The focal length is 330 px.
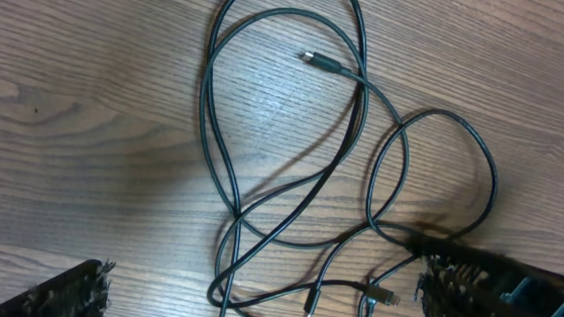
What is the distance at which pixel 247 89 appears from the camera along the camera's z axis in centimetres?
26.2

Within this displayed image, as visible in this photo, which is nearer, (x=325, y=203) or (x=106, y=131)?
(x=106, y=131)

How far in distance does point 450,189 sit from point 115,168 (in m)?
0.310

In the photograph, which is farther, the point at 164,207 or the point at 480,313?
the point at 164,207

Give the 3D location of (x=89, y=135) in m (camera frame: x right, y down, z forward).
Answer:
(-0.145, -0.017, 0.240)

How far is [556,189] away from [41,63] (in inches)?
19.71

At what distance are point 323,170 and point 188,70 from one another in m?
0.140

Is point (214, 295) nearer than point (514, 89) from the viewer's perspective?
Yes

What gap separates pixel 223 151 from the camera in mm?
265

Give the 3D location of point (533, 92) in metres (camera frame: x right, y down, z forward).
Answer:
(0.247, -0.065, 0.330)

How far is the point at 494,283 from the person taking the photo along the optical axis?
0.240m

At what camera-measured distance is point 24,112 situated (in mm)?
226

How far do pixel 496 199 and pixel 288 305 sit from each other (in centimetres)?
24.4

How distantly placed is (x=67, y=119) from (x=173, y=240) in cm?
12.4

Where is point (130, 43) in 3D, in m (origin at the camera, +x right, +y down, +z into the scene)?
(-0.110, -0.083, 0.234)

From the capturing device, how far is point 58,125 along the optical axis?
0.233 m

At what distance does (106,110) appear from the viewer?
23.9cm

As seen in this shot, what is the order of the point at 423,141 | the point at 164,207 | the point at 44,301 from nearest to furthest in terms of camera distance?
the point at 44,301
the point at 164,207
the point at 423,141

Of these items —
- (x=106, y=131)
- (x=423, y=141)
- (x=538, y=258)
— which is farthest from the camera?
(x=538, y=258)

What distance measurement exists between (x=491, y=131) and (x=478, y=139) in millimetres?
19

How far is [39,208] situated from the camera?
0.242 metres

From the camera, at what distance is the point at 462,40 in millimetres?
299

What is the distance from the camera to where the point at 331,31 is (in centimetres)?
26.8
